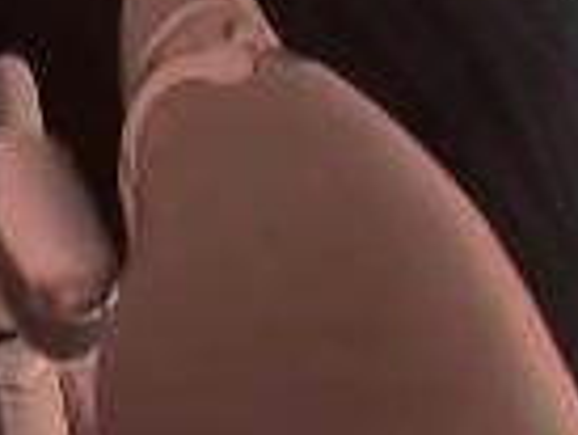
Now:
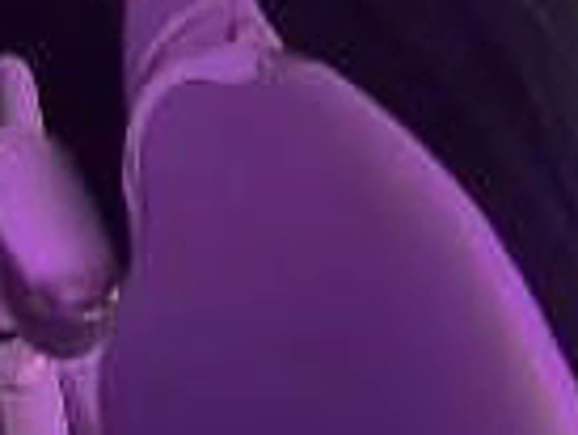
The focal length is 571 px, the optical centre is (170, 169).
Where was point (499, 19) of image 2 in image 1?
[488, 38]
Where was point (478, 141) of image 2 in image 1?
[465, 159]
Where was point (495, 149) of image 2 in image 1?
[482, 168]
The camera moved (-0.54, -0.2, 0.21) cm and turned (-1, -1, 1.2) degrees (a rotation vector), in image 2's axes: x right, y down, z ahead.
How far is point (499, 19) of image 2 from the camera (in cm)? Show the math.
In image 1: (488, 38)
Lens distortion: too large to triangulate
Depth ≈ 127.6 cm
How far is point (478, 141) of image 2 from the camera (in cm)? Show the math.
In image 1: (465, 159)
Lens distortion: too large to triangulate
Depth ≈ 109.6 cm
